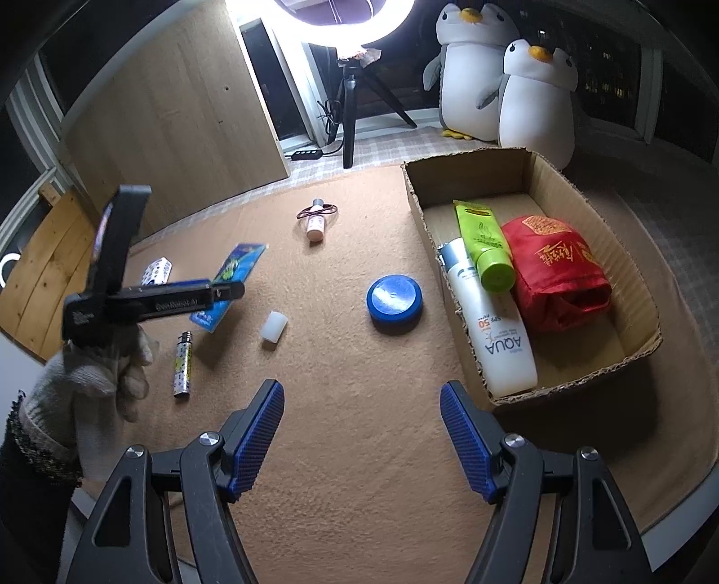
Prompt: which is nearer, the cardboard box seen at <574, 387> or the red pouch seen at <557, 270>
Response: The cardboard box

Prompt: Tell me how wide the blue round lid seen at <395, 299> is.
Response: 4.9 cm

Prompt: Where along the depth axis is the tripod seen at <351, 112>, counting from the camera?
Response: 36.5 cm

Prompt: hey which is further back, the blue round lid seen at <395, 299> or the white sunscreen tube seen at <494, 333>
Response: The blue round lid

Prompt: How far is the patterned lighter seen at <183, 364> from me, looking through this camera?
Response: 26.8 cm

